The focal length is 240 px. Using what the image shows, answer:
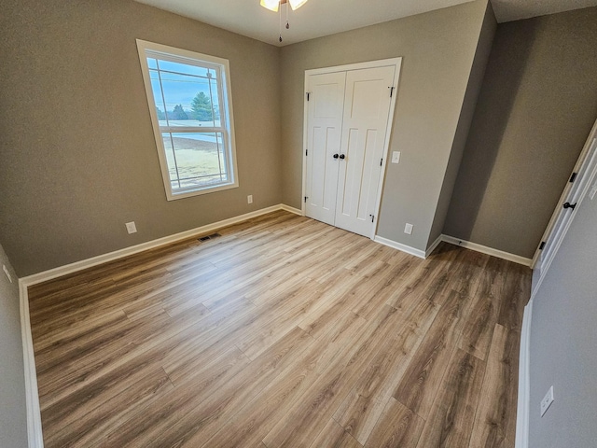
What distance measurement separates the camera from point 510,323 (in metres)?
1.87

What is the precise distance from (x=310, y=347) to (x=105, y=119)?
2742 millimetres

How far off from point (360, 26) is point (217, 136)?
2.12m

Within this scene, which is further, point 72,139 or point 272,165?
point 272,165

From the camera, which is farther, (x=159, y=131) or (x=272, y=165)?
(x=272, y=165)

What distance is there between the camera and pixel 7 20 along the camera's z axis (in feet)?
5.59

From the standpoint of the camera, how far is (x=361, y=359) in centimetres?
157

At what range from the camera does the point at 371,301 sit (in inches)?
82.0

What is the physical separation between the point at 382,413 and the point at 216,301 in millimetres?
1439

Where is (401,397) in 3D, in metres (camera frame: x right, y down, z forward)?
(0.59, 1.00, 1.36)

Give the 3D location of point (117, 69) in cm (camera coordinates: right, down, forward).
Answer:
(-170, -145, 221)

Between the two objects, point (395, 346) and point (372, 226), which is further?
point (372, 226)

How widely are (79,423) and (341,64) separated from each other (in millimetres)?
3759

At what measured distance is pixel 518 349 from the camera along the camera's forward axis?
65.2 inches

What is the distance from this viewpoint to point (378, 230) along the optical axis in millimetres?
3119

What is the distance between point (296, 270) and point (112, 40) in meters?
2.75

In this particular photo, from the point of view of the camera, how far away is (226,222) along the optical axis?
140 inches

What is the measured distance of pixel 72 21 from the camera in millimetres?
1926

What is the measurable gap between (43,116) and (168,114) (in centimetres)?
102

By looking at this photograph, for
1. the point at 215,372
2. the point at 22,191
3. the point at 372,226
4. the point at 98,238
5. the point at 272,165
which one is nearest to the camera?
the point at 215,372

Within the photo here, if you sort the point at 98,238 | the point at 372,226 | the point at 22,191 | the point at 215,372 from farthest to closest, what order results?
the point at 372,226 > the point at 98,238 > the point at 22,191 > the point at 215,372

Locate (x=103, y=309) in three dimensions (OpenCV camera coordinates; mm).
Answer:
(-1598, 698, 1926)

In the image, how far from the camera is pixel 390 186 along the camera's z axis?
2.85 meters
